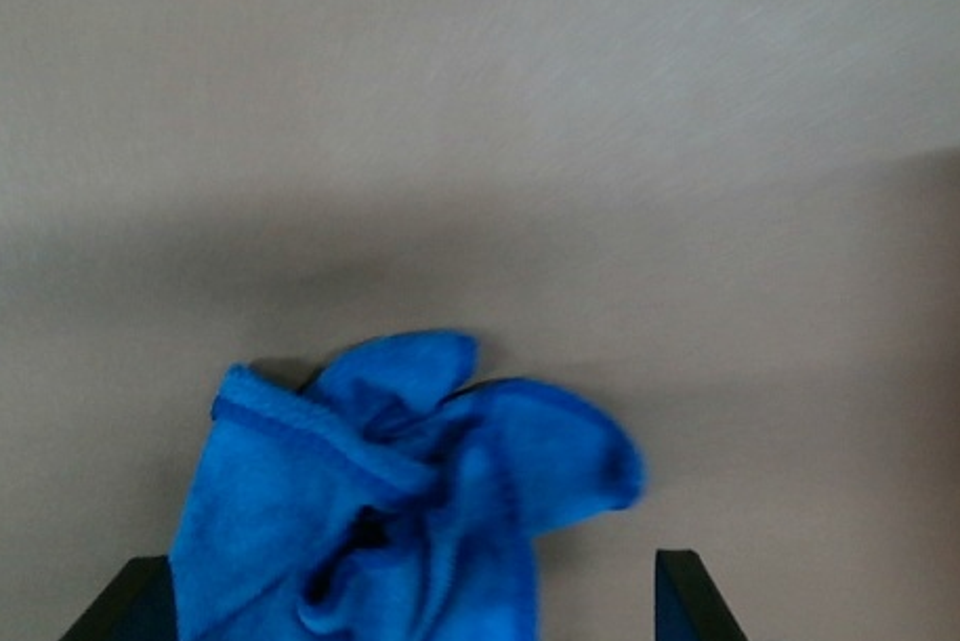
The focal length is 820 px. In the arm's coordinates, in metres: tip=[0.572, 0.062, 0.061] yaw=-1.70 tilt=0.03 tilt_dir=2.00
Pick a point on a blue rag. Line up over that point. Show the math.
Blue rag: at (368, 505)
Where the gripper would land: (428, 488)
Offset right in the picture ≈ -0.015 m
Offset up in the picture ≈ -0.004 m
Picture right, in the arm's axes = (cos(yaw), sin(yaw)) = (cos(-1.70), sin(-1.70)) = (-0.129, -0.992)
Picture up, in the arm's axes = (-sin(yaw), cos(yaw)) = (0.992, -0.129)
Move = offset right × picture right + offset up × picture up = -0.015 × (-0.129, -0.992) + (-0.004) × (0.992, -0.129) = (-0.002, 0.015) m
New position = tip + move = (0.572, 0.062) + (-0.002, 0.015) = (0.570, 0.077) m
Length of the move = √((-0.002)² + 0.015²) = 0.015 m
Lined up already (within 0.02 m)? 0.015 < 0.02, so yes
